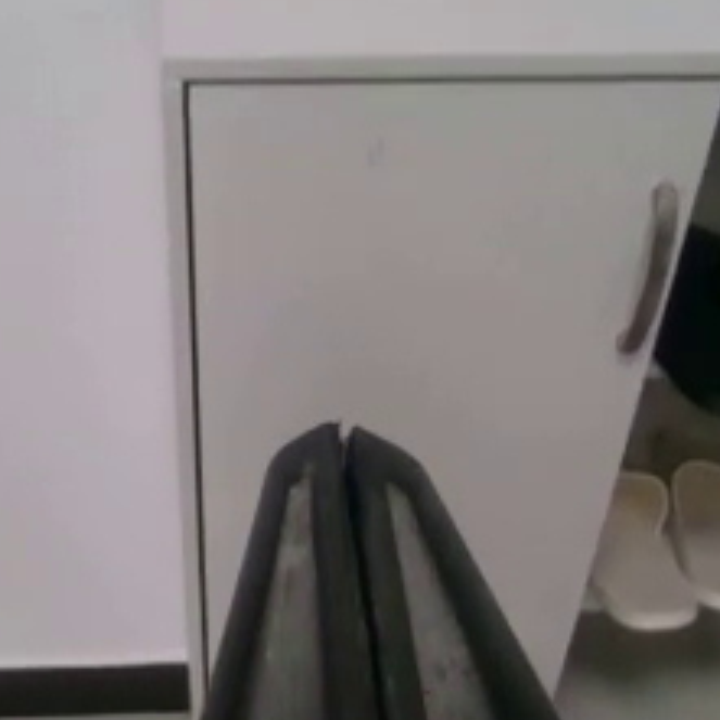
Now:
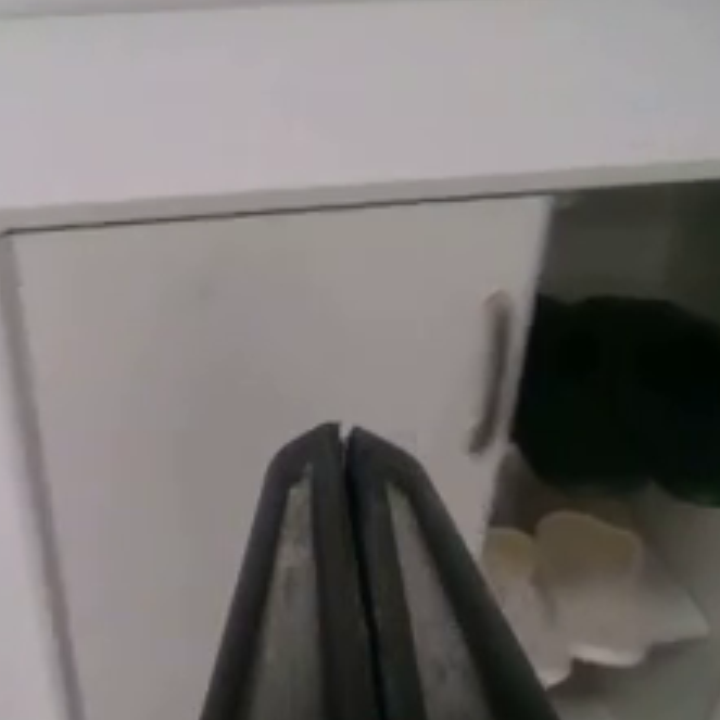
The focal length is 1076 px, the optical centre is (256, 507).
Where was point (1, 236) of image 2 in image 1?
[186, 86]
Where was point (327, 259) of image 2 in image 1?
[498, 133]
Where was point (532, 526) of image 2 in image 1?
[665, 472]
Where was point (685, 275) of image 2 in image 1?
out of view
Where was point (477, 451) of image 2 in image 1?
[627, 353]
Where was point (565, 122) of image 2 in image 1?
out of view
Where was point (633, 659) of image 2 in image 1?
out of view
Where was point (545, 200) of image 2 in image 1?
out of view
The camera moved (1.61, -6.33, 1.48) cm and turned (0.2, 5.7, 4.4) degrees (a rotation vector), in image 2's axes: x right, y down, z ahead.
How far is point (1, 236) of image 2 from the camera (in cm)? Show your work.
In image 1: (186, 86)
Lens distortion: small
With the camera's turn undone = (186, 86) rotated by (-0.2, -5.7, -4.4) degrees = (45, 96)
Parallax in y = 96 − 236 = -140 px
Pixels from centre = 96 − 507 = -411 px
Depth = (focal length × move down − pixels from centre × move ahead) / parallax = (1076 × (-6.33) − (-411) × 1.48) / (-140) = (-6811.08 − (-608.28)) / (-140) = -6202.8 / (-140) = 44.3 cm
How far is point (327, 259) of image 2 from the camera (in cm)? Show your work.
In image 1: (498, 133)
Lens distortion: small
With the camera's turn undone = (498, 133) rotated by (-0.2, -5.7, -4.4) degrees = (359, 130)
Parallax in y = 130 − 259 = -129 px
Pixels from centre = 130 − 507 = -377 px
Depth = (focal length × move down − pixels from centre × move ahead) / parallax = (1076 × (-6.33) − (-377) × 1.48) / (-129) = (-6811.08 − (-557.96)) / (-129) = -6253.12 / (-129) = 48.5 cm
